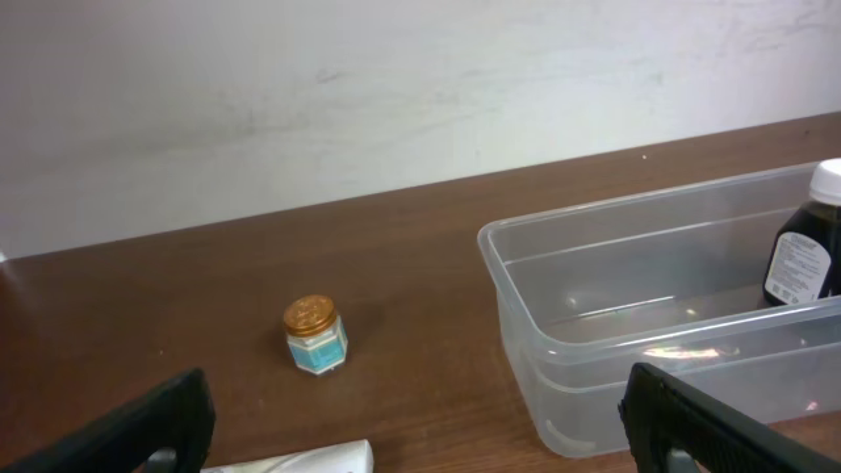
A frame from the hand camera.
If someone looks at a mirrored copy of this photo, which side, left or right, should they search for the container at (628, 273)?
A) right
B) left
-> B
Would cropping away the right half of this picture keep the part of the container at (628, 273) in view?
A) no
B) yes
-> A
